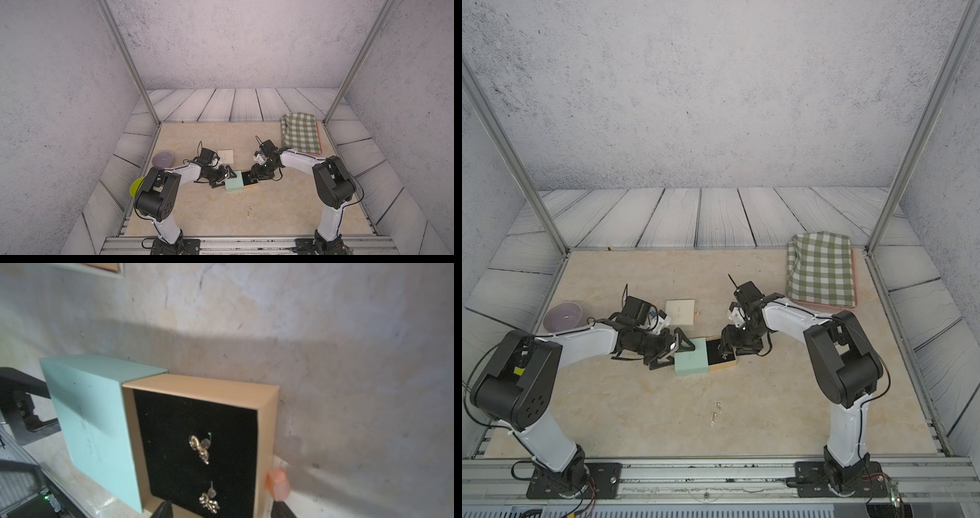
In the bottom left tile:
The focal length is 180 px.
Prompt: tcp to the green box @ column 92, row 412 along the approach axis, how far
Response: roughly 0.036 m

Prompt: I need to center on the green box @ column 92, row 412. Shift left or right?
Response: left

